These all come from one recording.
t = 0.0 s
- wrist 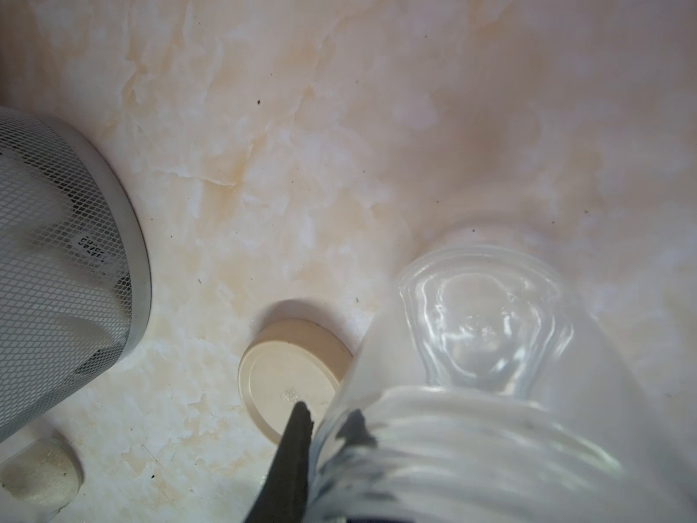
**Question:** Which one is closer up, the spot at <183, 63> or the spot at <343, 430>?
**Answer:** spot at <343, 430>

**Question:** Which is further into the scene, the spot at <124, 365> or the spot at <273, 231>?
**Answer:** spot at <124, 365>

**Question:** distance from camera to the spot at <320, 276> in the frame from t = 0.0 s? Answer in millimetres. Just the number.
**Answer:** 179

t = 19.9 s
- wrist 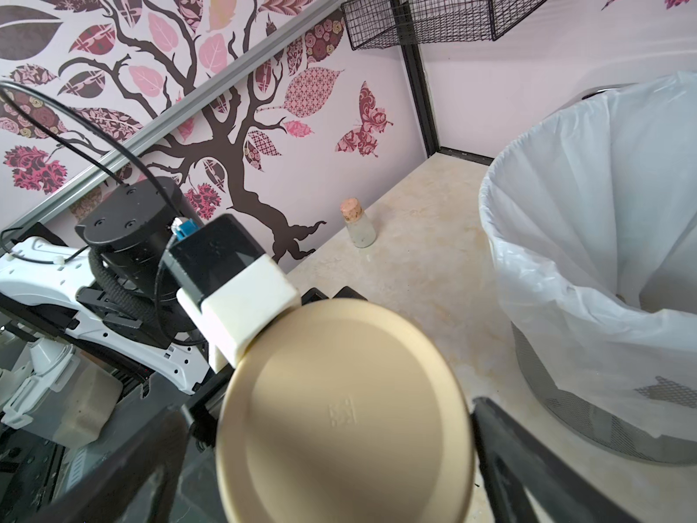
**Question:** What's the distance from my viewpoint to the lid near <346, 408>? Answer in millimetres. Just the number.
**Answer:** 95

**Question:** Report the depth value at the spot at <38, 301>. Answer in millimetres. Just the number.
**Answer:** 346

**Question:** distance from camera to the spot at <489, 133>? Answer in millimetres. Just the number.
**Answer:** 731

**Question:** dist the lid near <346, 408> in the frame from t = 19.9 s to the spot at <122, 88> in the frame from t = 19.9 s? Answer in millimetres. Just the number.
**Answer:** 682

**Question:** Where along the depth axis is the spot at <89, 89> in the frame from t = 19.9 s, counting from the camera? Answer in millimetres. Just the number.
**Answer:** 483

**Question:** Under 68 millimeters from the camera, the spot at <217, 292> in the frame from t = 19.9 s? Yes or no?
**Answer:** No.

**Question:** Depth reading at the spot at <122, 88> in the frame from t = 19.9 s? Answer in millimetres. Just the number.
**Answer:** 507

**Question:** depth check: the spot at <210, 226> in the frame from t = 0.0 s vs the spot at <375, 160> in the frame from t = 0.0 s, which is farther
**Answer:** spot at <210, 226> in the frame from t = 0.0 s

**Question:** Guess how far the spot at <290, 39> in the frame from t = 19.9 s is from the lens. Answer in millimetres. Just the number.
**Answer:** 591

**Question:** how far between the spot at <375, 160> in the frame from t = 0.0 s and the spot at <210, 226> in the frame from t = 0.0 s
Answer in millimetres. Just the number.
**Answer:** 120

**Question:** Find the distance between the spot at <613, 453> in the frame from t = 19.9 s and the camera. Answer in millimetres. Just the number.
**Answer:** 364

